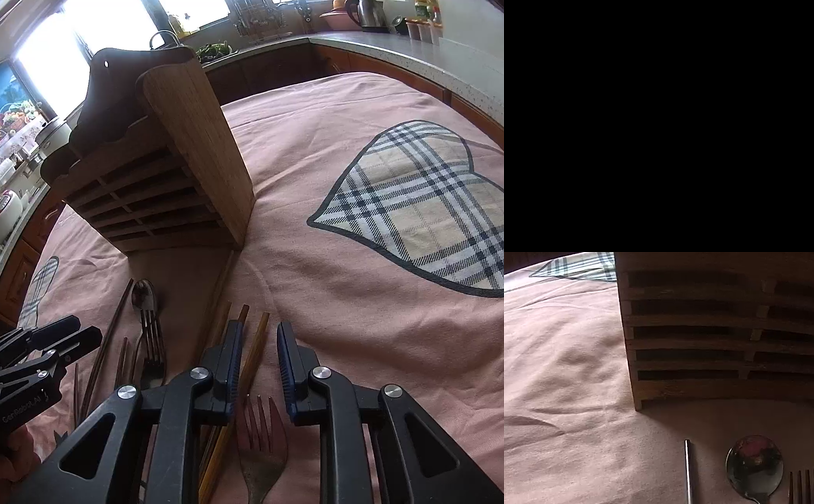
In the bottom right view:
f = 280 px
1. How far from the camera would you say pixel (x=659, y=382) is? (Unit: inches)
6.7
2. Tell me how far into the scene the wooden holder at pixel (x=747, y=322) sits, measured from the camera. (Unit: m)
0.140
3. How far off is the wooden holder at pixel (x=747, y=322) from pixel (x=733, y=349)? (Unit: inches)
0.8
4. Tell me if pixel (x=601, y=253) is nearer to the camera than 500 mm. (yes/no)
Yes.
